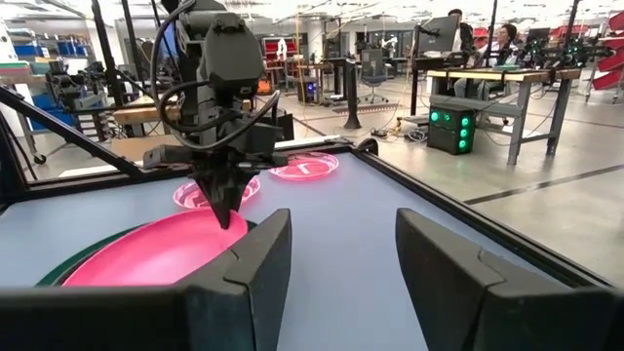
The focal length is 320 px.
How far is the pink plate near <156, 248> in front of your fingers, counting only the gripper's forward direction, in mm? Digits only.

241

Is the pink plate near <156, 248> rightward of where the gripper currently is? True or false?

false

